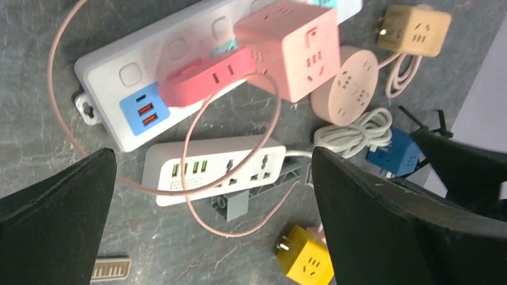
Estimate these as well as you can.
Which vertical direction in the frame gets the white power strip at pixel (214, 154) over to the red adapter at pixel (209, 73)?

up

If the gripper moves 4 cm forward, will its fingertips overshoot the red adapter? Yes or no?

no

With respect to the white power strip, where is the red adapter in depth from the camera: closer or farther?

closer

